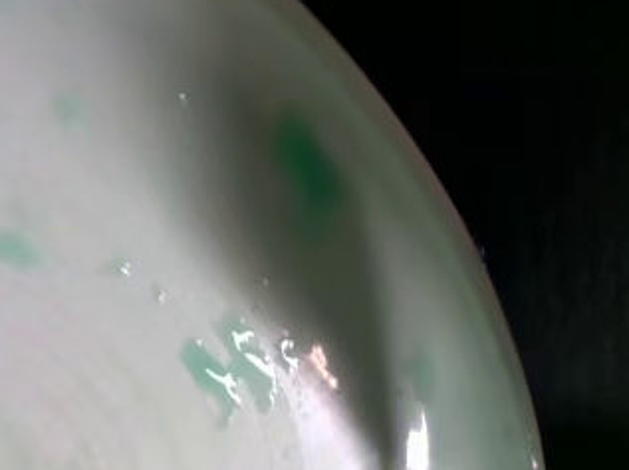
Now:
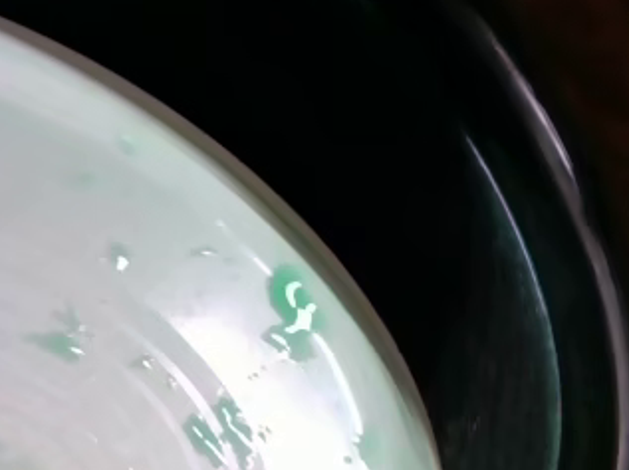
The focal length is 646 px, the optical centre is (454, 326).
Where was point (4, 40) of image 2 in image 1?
out of view
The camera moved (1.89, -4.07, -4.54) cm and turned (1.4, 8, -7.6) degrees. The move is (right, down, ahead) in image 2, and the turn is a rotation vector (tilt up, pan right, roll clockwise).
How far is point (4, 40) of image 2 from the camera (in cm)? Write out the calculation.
Match in image 1: out of view, so can't triangulate
Depth ≈ 8.8 cm
